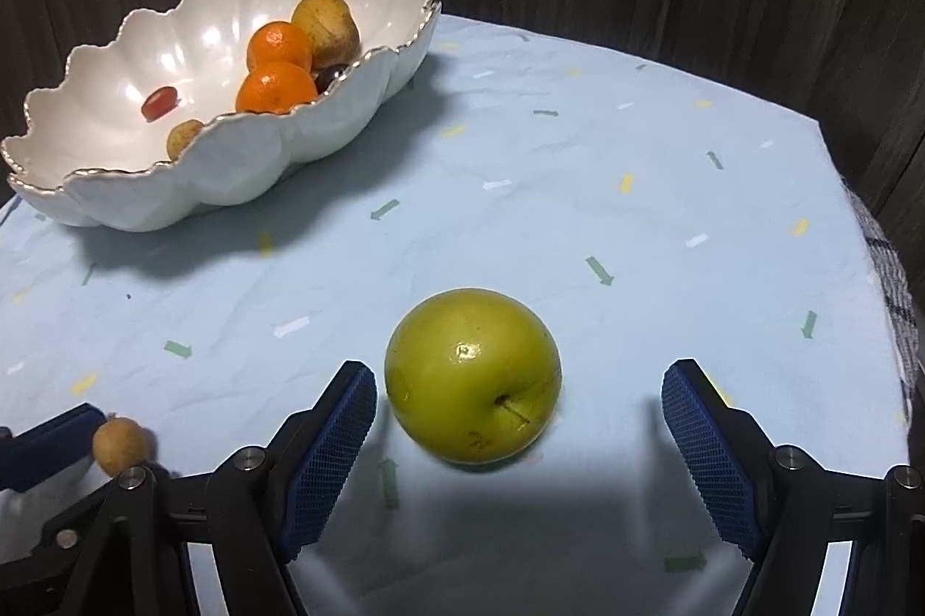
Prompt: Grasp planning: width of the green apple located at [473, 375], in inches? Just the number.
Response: 1.8

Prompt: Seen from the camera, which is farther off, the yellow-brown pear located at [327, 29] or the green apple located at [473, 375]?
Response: yellow-brown pear

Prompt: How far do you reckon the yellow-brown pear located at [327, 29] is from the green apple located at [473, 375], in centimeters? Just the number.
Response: 25.3

